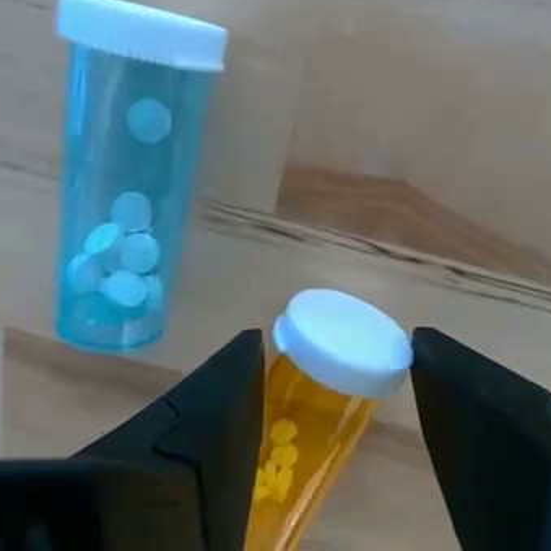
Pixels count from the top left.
<question>Pushing the orange bottle seen at <311, 413> in a straight line until it touches the blue bottle seen at <127, 186>: which way does the orange bottle seen at <311, 413> travel in the camera's view, right or left?
A: left
B: right</question>
<answer>A</answer>
<question>Which way should the blue bottle seen at <127, 186> slide to get closer to the centre of the photo, right or left?
A: left
B: right</question>
<answer>B</answer>
